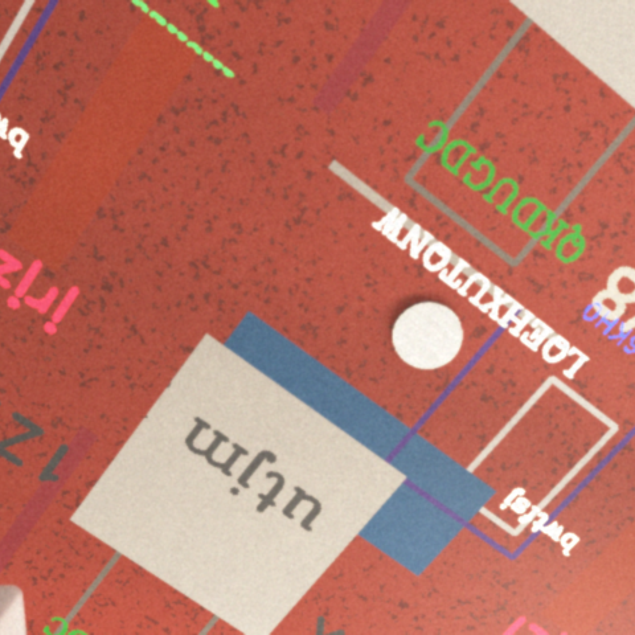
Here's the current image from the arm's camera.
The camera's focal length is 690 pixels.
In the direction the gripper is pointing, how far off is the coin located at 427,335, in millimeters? 114 mm
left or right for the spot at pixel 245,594 Left
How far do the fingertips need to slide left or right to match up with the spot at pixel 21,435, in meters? 0.113 m to the left
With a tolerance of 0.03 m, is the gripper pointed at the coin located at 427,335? Yep
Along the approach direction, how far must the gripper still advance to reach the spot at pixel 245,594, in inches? 5.0 in
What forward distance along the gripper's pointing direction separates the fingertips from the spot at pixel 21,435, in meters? 0.125 m
